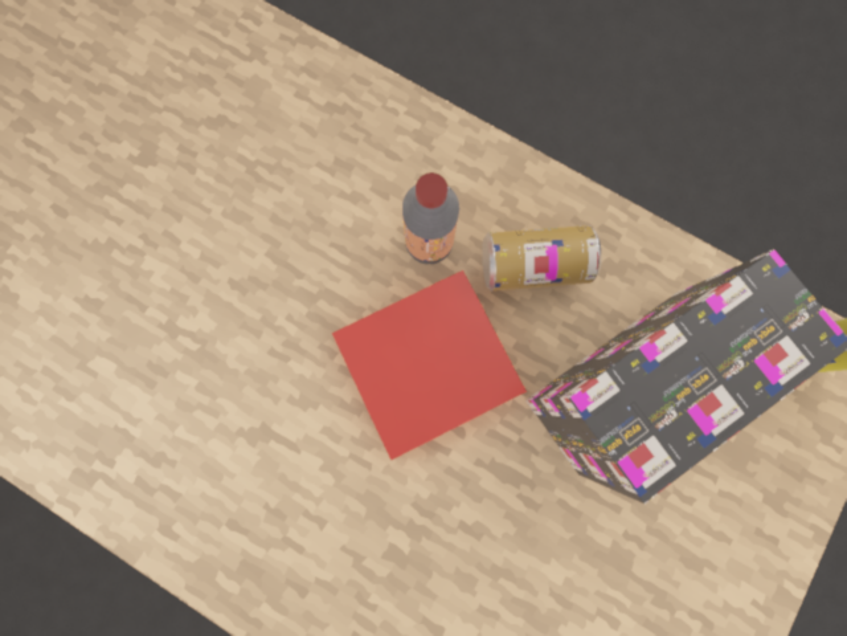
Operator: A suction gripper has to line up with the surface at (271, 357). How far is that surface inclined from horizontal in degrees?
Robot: 0 deg
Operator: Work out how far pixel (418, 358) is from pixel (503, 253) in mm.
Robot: 148 mm
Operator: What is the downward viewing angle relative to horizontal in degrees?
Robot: 80 deg
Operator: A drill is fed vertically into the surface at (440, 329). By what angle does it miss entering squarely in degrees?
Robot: 0 deg
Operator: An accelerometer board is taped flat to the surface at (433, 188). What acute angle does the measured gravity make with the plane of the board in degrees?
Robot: 90 deg
